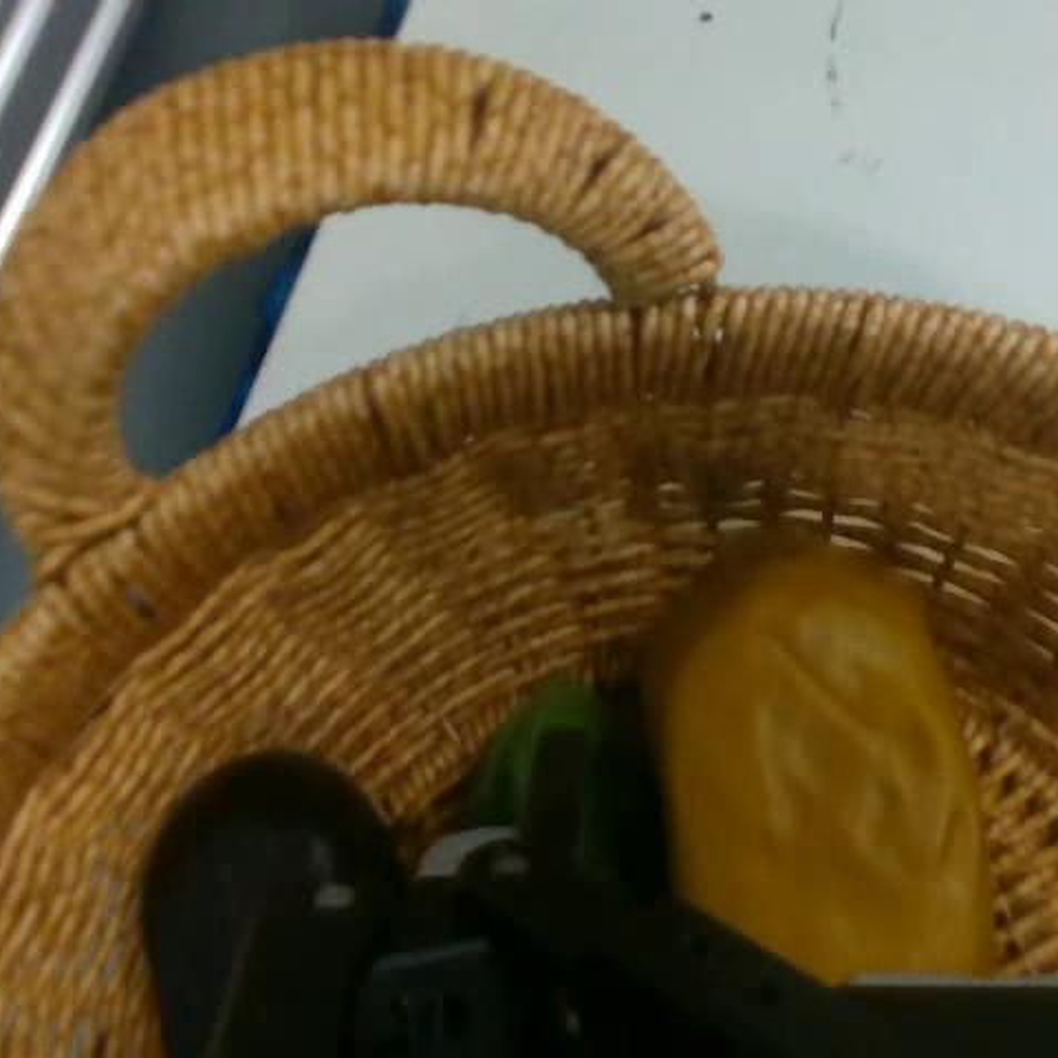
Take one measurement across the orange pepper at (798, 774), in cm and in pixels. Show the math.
Real span ≈ 4.5 cm
Endpoints: (664, 790), (968, 754)
Span in the image = √((968 − 664)² + (790 − 754)²) = 306 px
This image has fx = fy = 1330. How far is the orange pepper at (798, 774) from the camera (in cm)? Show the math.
Depth = focal length × real span ÷ span in the image = 1330 × 4.5 ÷ 306 = 19.6 cm
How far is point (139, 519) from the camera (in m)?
0.19
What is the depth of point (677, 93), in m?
0.32
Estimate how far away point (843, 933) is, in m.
0.18
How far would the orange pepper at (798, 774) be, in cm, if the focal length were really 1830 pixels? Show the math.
Depth = focal length × real span ÷ span in the image = 1830 × 4.5 ÷ 306 = 26.9 cm
